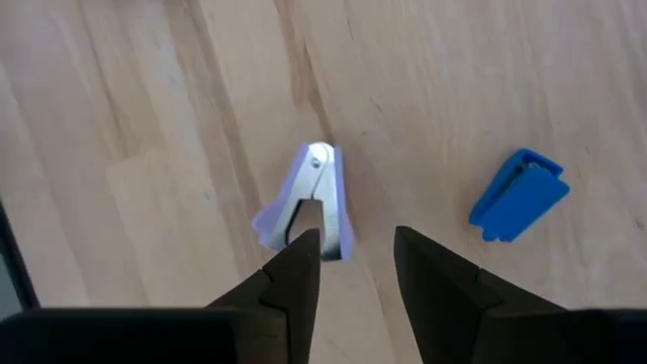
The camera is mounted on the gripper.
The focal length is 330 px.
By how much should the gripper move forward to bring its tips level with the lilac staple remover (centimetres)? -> 4
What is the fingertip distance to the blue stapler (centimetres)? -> 7
